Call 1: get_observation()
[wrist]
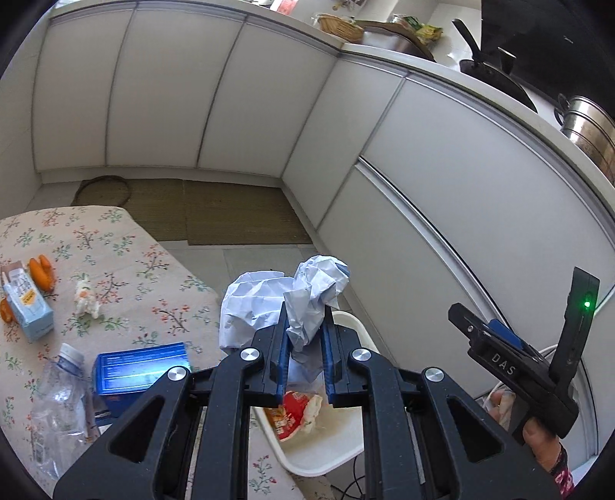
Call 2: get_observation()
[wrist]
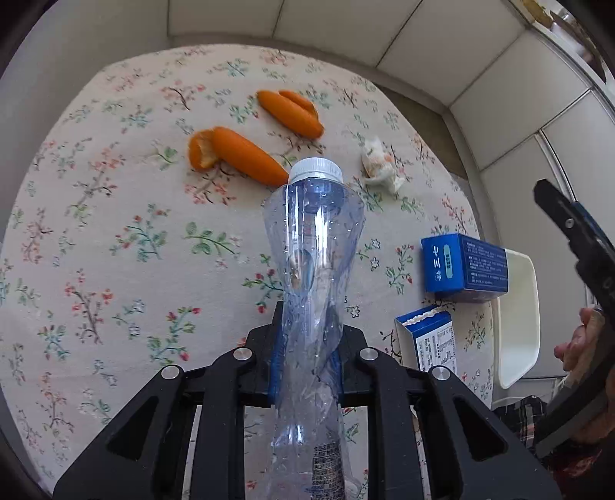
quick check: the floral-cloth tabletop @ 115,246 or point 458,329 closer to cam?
floral-cloth tabletop @ 115,246

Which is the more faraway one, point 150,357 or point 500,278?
point 500,278

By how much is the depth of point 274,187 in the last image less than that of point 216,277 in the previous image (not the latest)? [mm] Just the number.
464

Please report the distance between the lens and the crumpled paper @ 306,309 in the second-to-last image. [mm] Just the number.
95

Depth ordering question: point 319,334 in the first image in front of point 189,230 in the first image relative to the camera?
yes

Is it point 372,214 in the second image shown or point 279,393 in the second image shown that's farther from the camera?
point 372,214 in the second image shown

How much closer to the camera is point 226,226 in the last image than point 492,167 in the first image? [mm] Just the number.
185

